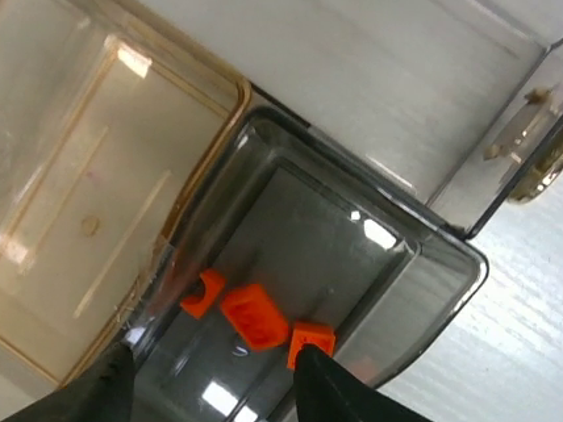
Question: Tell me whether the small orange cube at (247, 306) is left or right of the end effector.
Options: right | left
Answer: right

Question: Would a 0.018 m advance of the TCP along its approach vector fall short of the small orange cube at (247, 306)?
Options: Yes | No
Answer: Yes

